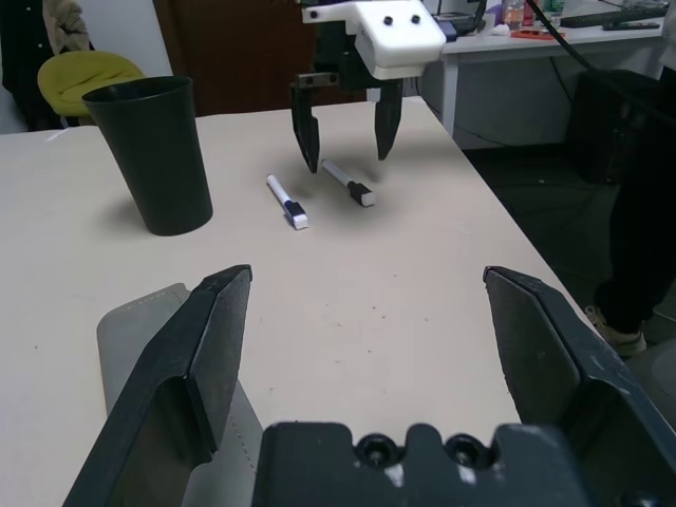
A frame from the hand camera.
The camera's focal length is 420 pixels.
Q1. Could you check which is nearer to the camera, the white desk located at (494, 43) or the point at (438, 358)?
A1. point at (438, 358)

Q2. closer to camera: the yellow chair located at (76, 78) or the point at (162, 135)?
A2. point at (162, 135)

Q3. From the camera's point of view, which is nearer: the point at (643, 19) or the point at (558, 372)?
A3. point at (558, 372)

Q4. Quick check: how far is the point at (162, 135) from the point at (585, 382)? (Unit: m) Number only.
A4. 0.35

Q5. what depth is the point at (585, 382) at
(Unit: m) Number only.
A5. 0.07

